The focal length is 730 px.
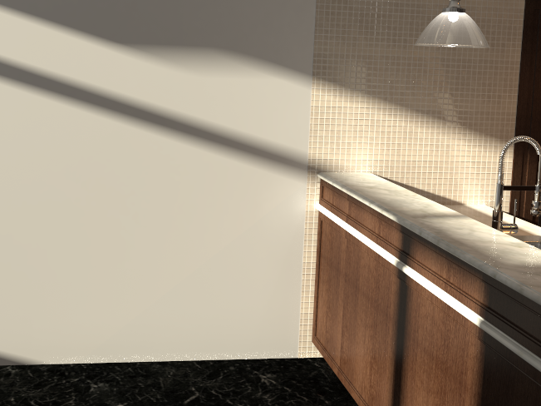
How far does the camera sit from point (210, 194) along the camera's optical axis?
4099 millimetres

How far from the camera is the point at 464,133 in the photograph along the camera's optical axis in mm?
4372

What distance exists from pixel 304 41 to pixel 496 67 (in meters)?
1.16

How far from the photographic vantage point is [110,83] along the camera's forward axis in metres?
3.85

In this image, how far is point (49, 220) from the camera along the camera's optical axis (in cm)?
392

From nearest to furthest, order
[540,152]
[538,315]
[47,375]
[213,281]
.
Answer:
[538,315], [540,152], [47,375], [213,281]

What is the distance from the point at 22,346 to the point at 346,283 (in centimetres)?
179

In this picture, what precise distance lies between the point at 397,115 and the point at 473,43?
1.14 metres

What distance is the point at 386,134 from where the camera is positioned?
4.26m

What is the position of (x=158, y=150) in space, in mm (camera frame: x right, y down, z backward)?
(-614, -287, -3982)

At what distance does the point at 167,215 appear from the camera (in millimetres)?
4065

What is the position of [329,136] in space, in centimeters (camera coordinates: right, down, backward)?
(33, -38, -418)

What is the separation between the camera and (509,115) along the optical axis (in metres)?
4.41

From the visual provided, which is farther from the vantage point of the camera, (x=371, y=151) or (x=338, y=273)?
(x=371, y=151)

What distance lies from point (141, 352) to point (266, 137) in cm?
139

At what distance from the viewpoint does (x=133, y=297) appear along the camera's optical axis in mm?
4116

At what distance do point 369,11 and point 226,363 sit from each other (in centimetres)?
214

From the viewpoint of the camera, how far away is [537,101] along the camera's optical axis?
4.43 metres

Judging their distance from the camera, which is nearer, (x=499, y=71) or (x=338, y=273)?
(x=338, y=273)

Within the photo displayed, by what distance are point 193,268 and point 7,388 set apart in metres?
1.14

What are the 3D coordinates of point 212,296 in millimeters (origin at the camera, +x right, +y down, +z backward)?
(-332, 525, -4220)

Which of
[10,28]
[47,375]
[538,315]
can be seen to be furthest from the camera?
[47,375]
